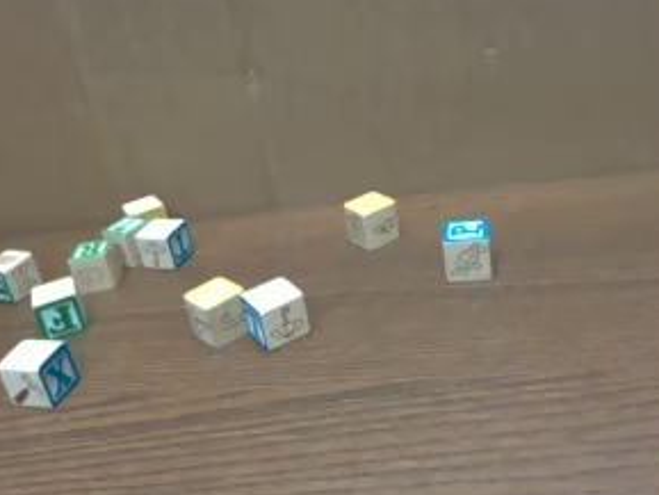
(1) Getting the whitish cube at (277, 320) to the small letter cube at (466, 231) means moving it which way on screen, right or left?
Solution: Right
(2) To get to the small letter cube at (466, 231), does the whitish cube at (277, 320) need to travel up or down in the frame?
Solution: Up
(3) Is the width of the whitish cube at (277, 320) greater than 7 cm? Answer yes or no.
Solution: No
